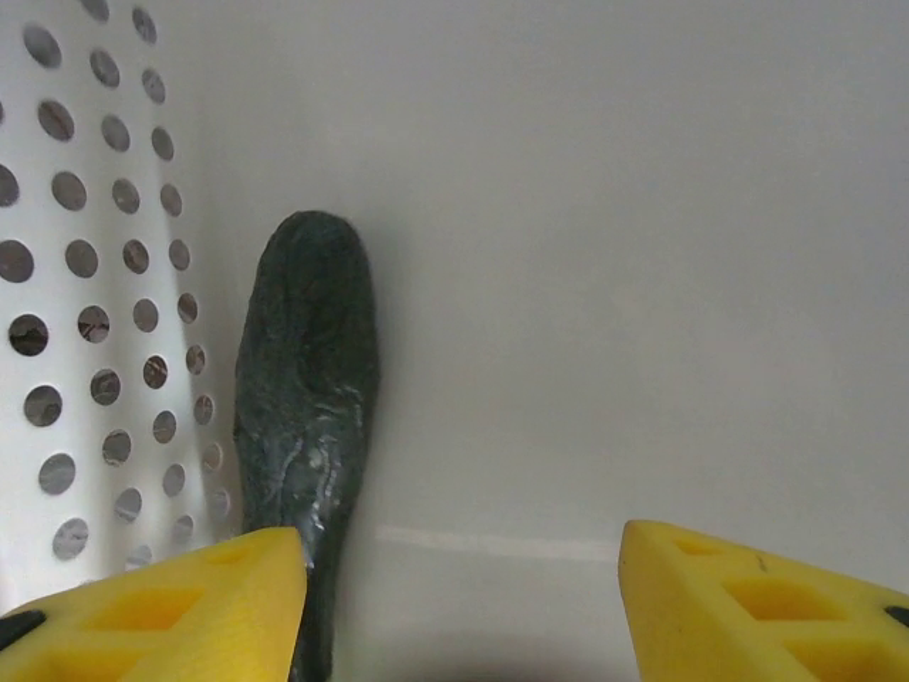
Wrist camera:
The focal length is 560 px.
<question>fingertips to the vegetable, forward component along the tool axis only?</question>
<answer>5.3 cm.</answer>
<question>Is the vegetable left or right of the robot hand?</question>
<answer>Left.</answer>
